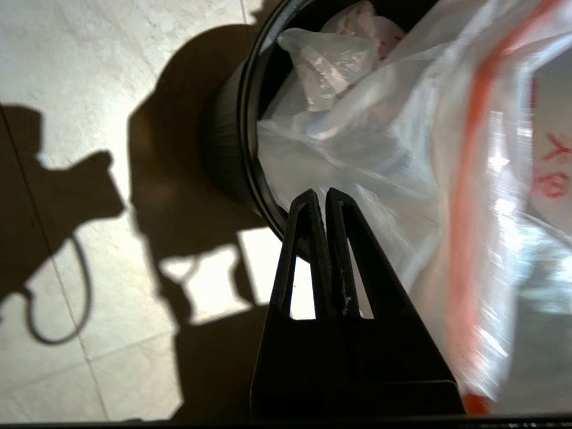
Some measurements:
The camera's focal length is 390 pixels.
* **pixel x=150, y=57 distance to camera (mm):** 476
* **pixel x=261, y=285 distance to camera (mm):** 593
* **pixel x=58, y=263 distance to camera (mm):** 463
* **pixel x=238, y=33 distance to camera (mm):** 523
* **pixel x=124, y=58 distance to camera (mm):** 464
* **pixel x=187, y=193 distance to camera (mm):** 519
